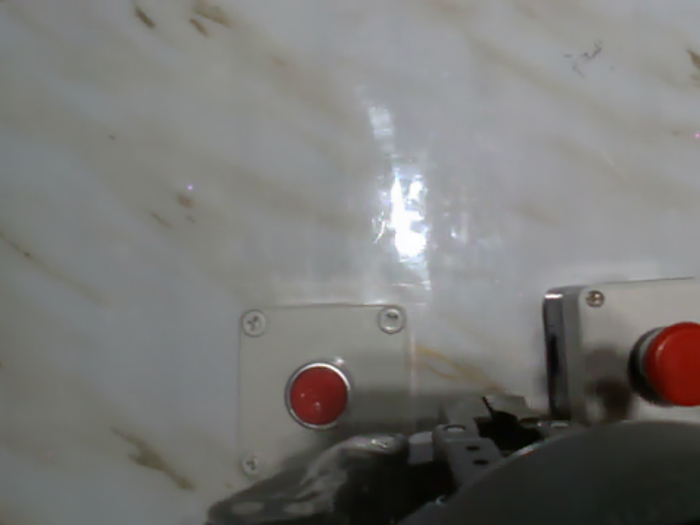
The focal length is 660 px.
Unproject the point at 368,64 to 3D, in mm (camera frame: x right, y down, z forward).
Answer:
(10, -112, 375)

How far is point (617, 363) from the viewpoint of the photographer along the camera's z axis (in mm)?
293

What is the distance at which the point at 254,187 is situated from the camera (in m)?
0.38

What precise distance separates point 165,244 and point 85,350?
74 millimetres

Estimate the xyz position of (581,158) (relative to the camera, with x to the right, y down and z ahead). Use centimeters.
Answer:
(12.9, -5.8, 36.7)

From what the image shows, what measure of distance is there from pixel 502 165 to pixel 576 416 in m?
0.14

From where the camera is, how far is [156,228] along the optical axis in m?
0.38

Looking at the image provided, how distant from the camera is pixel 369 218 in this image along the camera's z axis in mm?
371

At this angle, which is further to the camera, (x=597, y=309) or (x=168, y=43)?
(x=168, y=43)

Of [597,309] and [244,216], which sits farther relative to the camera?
[244,216]

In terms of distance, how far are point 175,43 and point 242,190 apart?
9.2cm

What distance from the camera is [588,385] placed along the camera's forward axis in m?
0.30

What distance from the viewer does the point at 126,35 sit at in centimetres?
38.2

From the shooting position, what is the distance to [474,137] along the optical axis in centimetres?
37.0

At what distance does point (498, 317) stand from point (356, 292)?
8.0 centimetres

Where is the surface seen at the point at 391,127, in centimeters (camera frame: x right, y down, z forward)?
(2.4, -7.6, 37.3)

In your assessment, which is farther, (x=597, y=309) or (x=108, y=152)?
(x=108, y=152)

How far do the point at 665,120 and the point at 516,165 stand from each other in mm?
86

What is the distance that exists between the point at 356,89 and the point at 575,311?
0.565 feet

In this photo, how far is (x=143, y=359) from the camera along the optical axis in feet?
1.22

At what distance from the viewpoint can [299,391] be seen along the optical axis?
27.1 cm
